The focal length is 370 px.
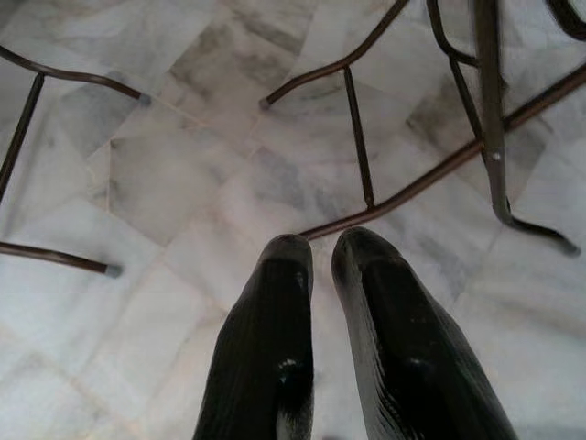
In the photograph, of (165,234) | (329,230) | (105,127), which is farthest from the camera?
(105,127)

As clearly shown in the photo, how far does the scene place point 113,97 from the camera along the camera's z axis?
96.8cm

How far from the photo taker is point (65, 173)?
879mm

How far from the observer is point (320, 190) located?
0.85 metres

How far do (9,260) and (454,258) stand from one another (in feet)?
3.10

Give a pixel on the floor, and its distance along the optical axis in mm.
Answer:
(155, 184), 864 mm

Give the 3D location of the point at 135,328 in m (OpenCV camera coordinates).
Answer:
(-0.315, 0.211, 0.724)

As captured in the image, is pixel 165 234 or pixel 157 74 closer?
pixel 165 234

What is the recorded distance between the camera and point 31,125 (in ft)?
3.07

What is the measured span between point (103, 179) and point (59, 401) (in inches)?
18.50

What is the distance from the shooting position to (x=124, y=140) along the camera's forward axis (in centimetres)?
91.3

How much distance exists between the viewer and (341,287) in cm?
9.2

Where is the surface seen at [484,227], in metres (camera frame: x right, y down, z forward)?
(0.409, 0.016, 0.806)

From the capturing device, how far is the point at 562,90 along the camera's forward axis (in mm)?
415

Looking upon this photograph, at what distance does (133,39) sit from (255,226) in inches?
27.53

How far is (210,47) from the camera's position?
3.426 ft

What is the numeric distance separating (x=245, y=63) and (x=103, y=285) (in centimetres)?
66.8

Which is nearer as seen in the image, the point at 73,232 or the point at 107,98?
the point at 73,232
